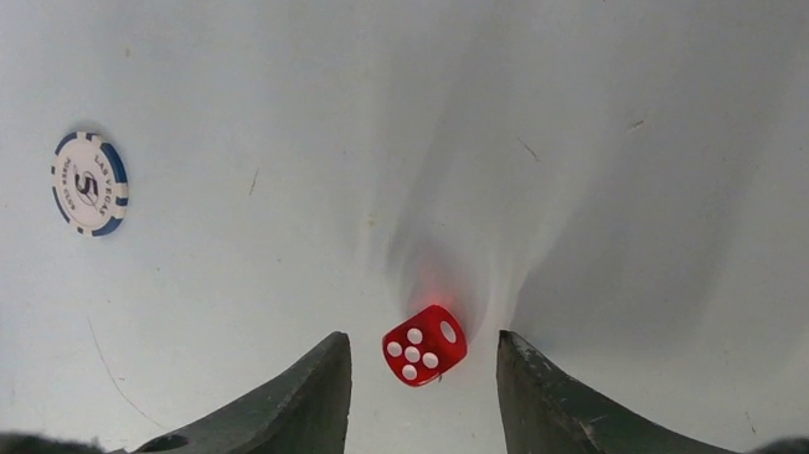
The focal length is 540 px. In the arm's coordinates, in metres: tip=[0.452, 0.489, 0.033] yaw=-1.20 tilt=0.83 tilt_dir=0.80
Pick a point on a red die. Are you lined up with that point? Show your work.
Red die: at (426, 345)
Going straight down, the gripper lands at: (430, 338)
Offset right in the image ≈ -0.002 m
Offset up in the image ≈ -0.002 m
Image right, in the arm's axes = (cos(yaw), sin(yaw)) = (cos(-1.20), sin(-1.20)) = (0.362, -0.932)
Image up, in the arm's axes = (-sin(yaw), cos(yaw)) = (0.932, 0.362)
Move = offset right × image right + offset up × image up = -0.002 × (0.362, -0.932) + (-0.002) × (0.932, 0.362) = (-0.003, 0.001) m
New position = tip + move = (0.452, 0.489) + (-0.003, 0.001) = (0.449, 0.490) m
Distance to move = √((-0.003)² + 0.001²) = 0.003 m
Lined up (within 0.02 m)? 0.003 < 0.02, so yes
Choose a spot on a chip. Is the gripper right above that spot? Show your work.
Chip: at (91, 184)
Going straight down, the gripper lands at: (430, 338)
Offset right in the image ≈ -0.141 m
Offset up in the image ≈ 0.046 m
Image right, in the arm's axes = (cos(yaw), sin(yaw)) = (cos(-1.20), sin(-1.20)) = (0.362, -0.932)
Image up, in the arm's axes = (-sin(yaw), cos(yaw)) = (0.932, 0.362)
Move = offset right × image right + offset up × image up = -0.141 × (0.362, -0.932) + 0.046 × (0.932, 0.362) = (-0.008, 0.148) m
New position = tip + move = (0.452, 0.489) + (-0.008, 0.148) = (0.444, 0.637) m
Distance to move = √((-0.008)² + 0.148²) = 0.148 m
Lined up (within 0.02 m)? 0.148 ≥ 0.02, so no
